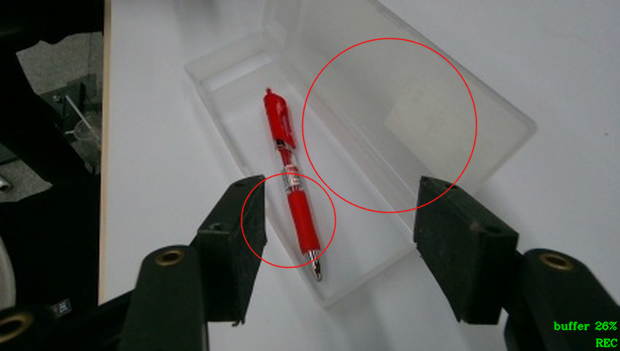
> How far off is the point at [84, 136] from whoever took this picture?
About 113.8 cm.
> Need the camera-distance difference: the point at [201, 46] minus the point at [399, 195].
by 9.5 cm
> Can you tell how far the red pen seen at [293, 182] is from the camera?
The camera is 19.9 cm from the red pen seen at [293, 182].
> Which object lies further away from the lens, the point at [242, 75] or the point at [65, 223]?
It's the point at [65, 223].
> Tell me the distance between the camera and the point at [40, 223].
Looks like 32.0 cm.
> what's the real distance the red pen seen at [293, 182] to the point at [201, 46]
Just about 18.0 cm.
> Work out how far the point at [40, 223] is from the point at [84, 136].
About 99.8 cm, straight-line.
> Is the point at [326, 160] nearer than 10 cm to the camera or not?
nope
